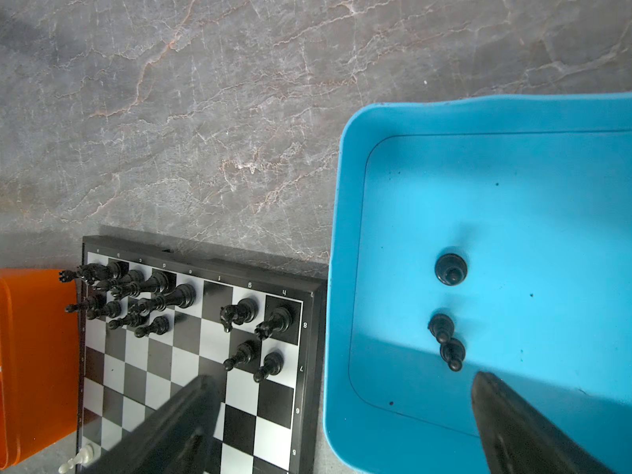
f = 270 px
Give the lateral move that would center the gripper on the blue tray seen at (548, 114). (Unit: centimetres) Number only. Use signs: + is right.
10.1
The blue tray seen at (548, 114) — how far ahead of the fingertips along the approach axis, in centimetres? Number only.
7.6
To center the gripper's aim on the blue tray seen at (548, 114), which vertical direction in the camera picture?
up
